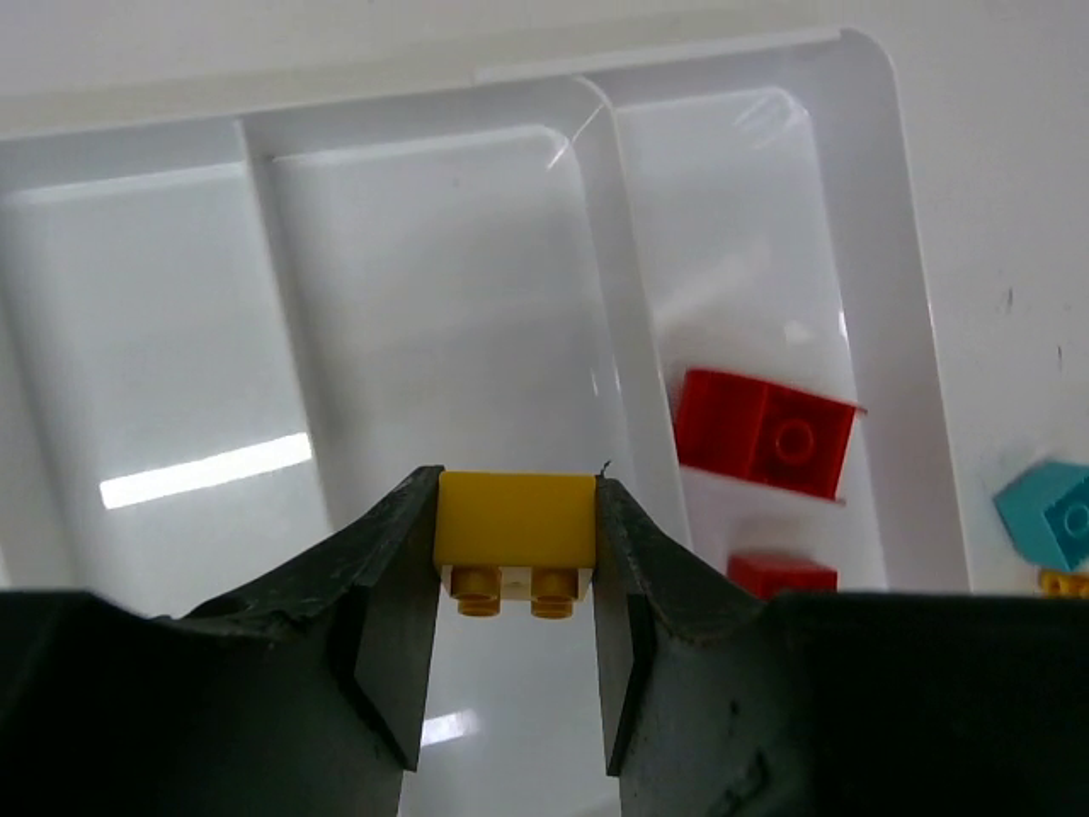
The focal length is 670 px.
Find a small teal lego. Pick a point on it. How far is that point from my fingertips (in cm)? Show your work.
Where the fingertips would meet: pixel (517, 489), depth ≈ 14.9 cm
Small teal lego: pixel (1042, 506), depth ≈ 25.9 cm
Ahead = object depth - fingertip depth = 25.9 - 14.9 = 11.0 cm
Right of the fingertips ≈ 20.1 cm
Down from the fingertips ≈ 1.9 cm
Straight-line distance = sqrt(ahead^2 + right^2 + down^2) = sqrt(11.0^2 + 20.1^2 + 1.9^2) = 23.0 cm
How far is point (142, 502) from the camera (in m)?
0.202
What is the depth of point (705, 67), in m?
0.221
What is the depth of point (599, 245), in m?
0.227
